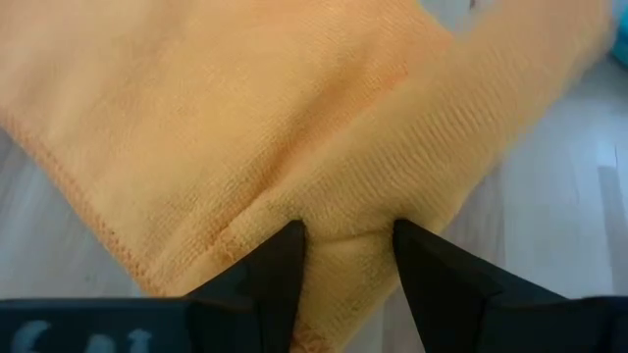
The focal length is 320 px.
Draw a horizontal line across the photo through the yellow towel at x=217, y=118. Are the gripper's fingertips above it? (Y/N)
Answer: N
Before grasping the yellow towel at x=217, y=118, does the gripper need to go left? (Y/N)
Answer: Y
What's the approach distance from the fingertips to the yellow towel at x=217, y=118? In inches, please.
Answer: 0.9
